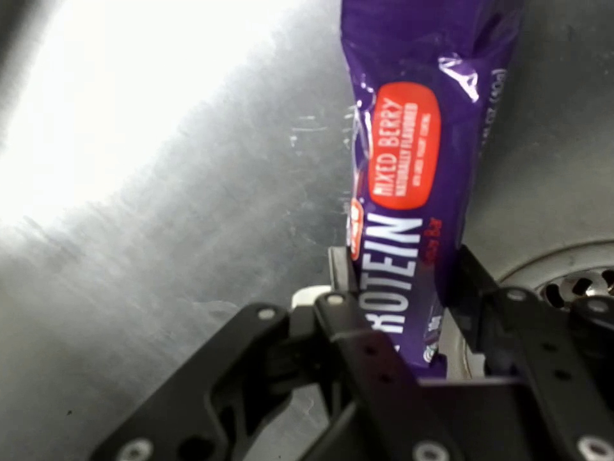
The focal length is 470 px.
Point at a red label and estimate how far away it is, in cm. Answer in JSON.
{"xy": [404, 146], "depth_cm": 12.6}
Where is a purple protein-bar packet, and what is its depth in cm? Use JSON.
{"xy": [427, 47], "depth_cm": 11.4}
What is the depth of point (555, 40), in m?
0.141
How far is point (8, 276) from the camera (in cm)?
21.5
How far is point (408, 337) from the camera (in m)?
0.156
